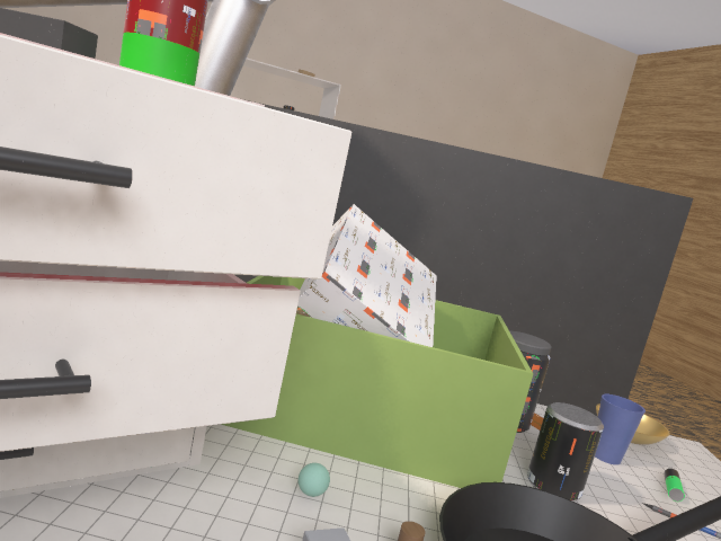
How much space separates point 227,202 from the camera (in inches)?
14.29

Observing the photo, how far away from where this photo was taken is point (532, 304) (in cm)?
137.3

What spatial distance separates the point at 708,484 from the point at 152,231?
3.091 feet

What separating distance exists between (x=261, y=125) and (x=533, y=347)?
65.4 cm

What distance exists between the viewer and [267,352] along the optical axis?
446 millimetres

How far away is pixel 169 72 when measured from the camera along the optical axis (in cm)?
55.1

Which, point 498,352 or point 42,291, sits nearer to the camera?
point 42,291

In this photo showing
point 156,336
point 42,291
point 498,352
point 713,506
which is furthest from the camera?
point 498,352

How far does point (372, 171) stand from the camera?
4.436 feet

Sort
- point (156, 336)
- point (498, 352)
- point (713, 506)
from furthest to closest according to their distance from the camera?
point (498, 352) > point (713, 506) > point (156, 336)

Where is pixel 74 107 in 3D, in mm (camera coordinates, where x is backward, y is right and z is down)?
(-297, -154, -88)

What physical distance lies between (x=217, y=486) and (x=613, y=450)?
61.5cm

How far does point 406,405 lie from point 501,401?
0.118 metres

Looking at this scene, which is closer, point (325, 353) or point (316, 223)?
point (316, 223)

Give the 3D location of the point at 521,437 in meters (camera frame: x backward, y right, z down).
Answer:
(-0.894, 0.261, 0.272)

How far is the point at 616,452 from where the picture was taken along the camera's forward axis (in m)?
0.863

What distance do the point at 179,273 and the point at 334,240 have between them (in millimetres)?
227

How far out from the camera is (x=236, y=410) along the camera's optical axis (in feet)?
1.453

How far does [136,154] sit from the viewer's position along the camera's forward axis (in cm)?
32.2

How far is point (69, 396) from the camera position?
1.186 feet

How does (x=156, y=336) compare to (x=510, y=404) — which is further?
(x=510, y=404)

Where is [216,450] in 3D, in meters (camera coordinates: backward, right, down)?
(-0.665, -0.174, 0.218)

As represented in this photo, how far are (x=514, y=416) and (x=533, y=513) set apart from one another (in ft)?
0.362
